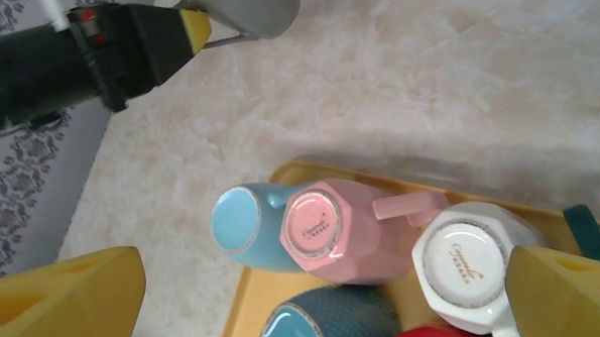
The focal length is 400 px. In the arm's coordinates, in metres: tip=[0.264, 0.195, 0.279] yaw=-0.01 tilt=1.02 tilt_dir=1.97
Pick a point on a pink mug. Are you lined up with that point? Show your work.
Pink mug: at (348, 232)
Where the gripper would land, going straight down: (479, 286)
Gap right in the picture ≈ -0.079 m
Gap up in the picture ≈ 0.036 m
Picture right, in the arm's axes = (cos(yaw), sin(yaw)) = (cos(-0.01), sin(-0.01)) = (1.000, -0.010)
Picture up, in the arm's axes = (-sin(yaw), cos(yaw)) = (0.010, 1.000)
Move = gap right × picture right + gap up × picture up = -0.079 × (1.000, -0.010) + 0.036 × (0.010, 1.000) = (-0.079, 0.037) m
New position = tip + move = (0.264, 0.195) + (-0.079, 0.037) = (0.185, 0.232) m
Length of the move = √((-0.079)² + 0.037²) = 0.087 m
Lined up (within 0.02 m)? 0.087 ≥ 0.02, so no
